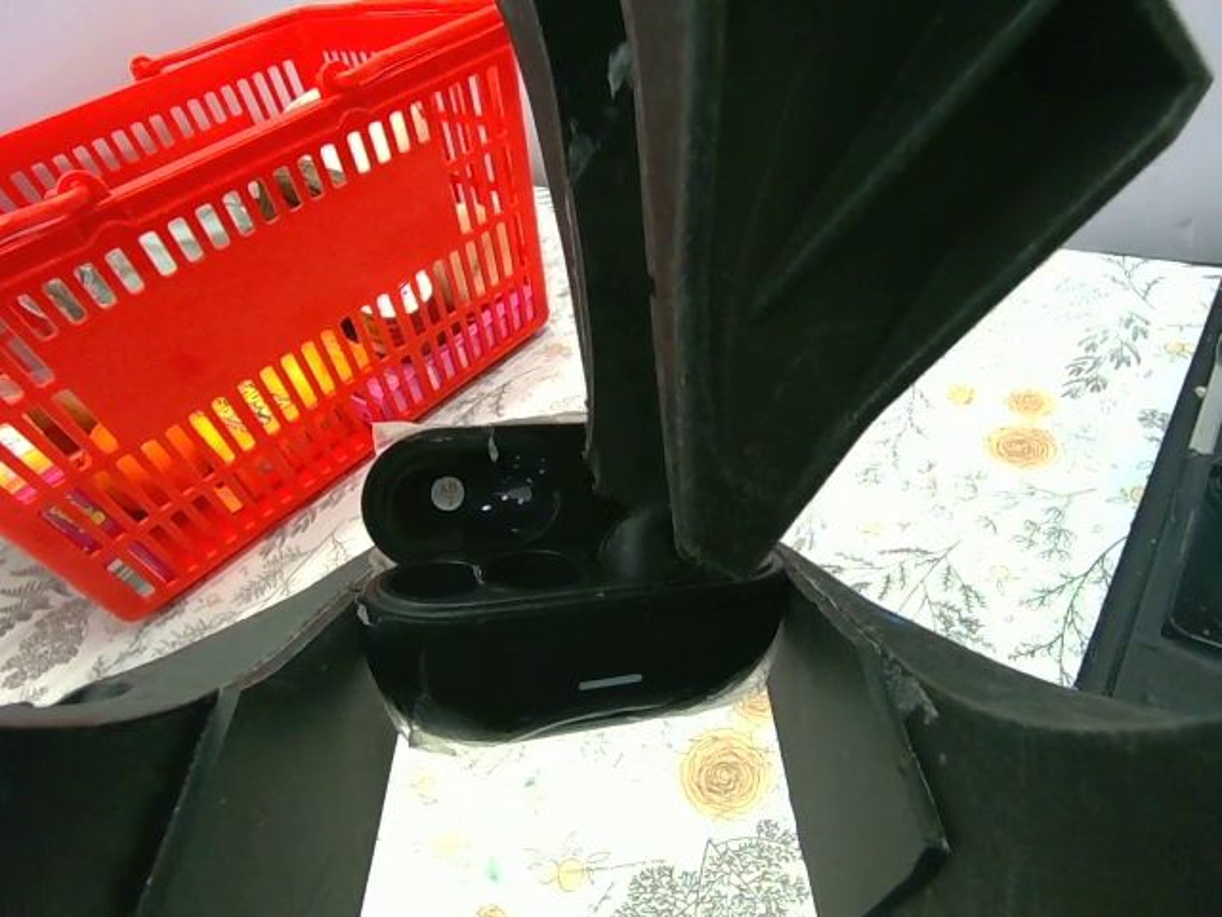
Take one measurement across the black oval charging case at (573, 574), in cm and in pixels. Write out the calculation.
Physical size ~ 4.8 cm
Edge pixels: (562, 424), (585, 725)
Size in the image = sqrt((585 - 562)**2 + (725 - 424)**2) = 302 px
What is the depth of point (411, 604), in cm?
10.5
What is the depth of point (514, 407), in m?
0.56
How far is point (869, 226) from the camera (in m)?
0.09
